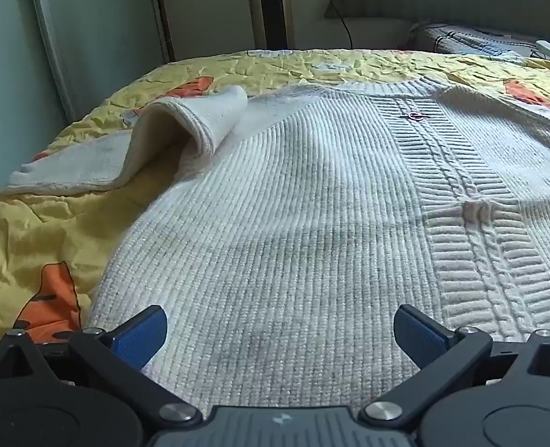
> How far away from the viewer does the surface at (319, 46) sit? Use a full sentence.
The depth of the surface at (319, 46) is 140.2 cm.
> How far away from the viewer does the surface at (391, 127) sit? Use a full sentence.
The depth of the surface at (391, 127) is 36.9 cm.
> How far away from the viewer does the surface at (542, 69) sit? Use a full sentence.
The depth of the surface at (542, 69) is 62.9 cm.
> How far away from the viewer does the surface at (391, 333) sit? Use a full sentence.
The depth of the surface at (391, 333) is 17.1 cm.
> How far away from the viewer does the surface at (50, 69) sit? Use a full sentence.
The depth of the surface at (50, 69) is 79.5 cm.
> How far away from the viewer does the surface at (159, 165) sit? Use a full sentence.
The depth of the surface at (159, 165) is 35.4 cm.
